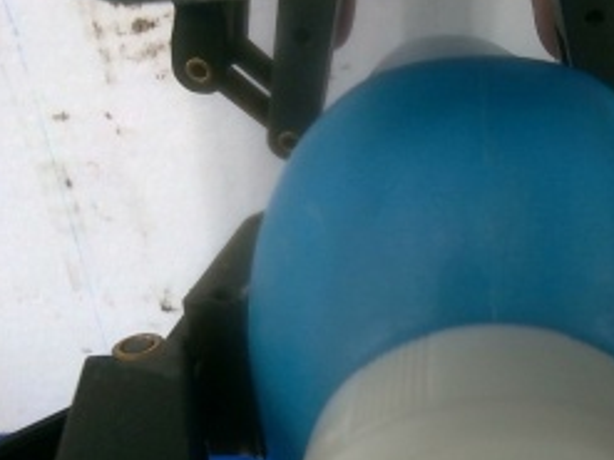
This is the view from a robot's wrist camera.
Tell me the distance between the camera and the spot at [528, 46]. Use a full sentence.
From where the picture was taken, the spot at [528, 46] is about 20.7 centimetres away.

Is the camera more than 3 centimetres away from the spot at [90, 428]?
Yes

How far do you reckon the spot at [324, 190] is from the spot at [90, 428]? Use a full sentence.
distance from the spot at [324, 190] to the spot at [90, 428] is roughly 3.9 centimetres

